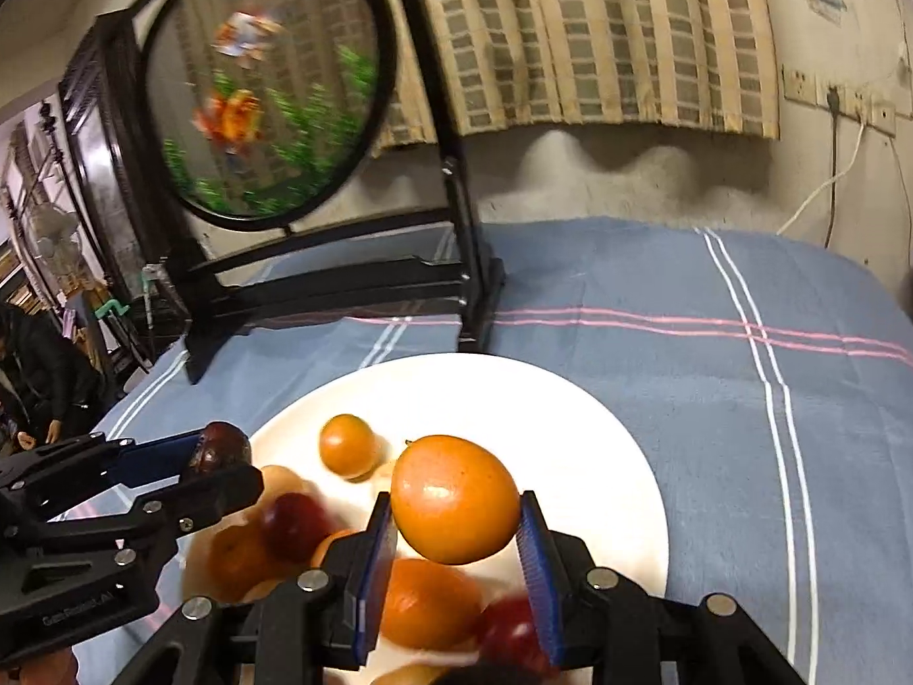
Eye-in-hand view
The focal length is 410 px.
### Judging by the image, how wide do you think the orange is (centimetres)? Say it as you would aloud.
Three centimetres.

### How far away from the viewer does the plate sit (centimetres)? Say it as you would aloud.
Nineteen centimetres.

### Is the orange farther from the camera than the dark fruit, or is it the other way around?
The dark fruit.

